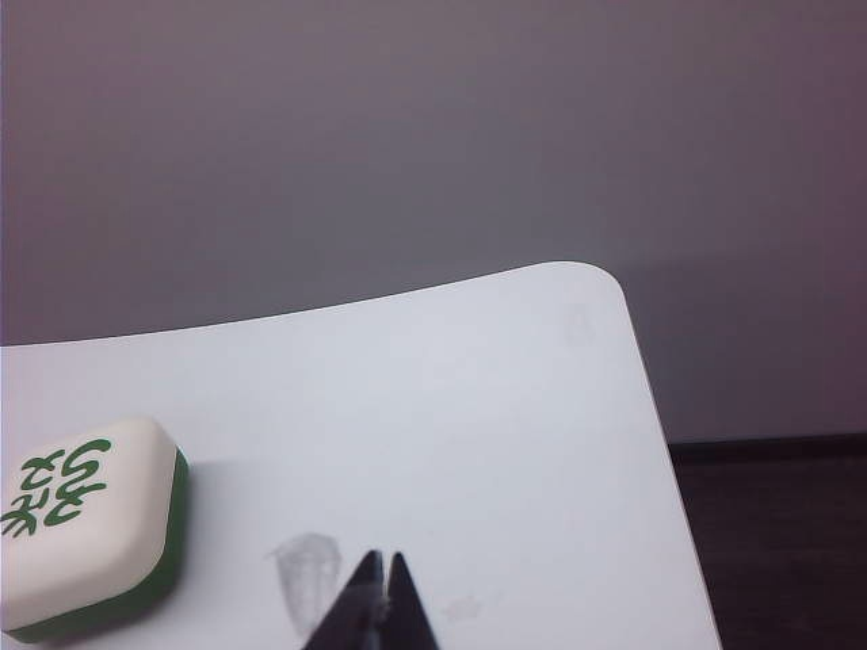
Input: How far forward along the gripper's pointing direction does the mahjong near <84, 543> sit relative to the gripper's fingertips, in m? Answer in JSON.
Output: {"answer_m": 0.123}
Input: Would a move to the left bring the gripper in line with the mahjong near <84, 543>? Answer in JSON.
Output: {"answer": true}
